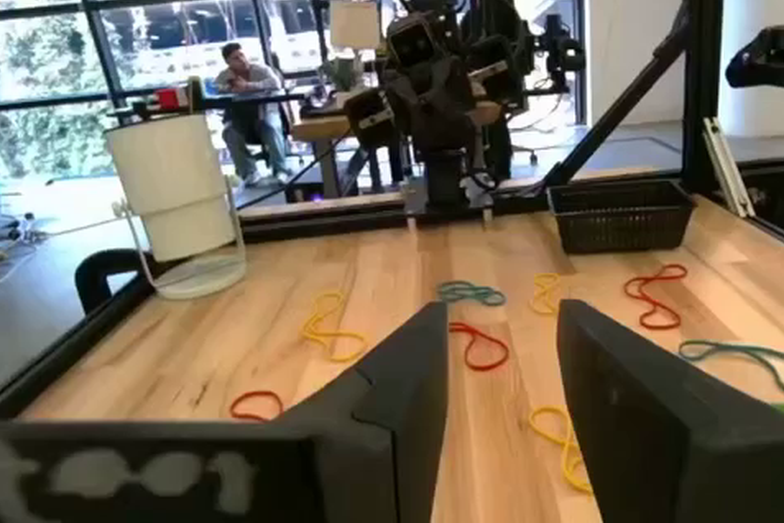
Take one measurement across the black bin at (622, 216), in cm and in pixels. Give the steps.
Actual size ≈ 14.2 cm
Edges: (557, 220), (690, 213)
Size in the image = √((690 − 557)² + (220 − 213)²) = 133 px
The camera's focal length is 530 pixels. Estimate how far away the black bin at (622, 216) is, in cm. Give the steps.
Distance = focal length × actual size / size in the image = 530 × 14.2 / 133 = 56.6 cm
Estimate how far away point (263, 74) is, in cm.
361.0
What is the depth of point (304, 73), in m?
3.937
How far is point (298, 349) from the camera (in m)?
0.476
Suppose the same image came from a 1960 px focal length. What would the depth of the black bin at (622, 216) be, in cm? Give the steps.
Distance = focal length × actual size / size in the image = 1960 × 14.2 / 133 = 209.3 cm
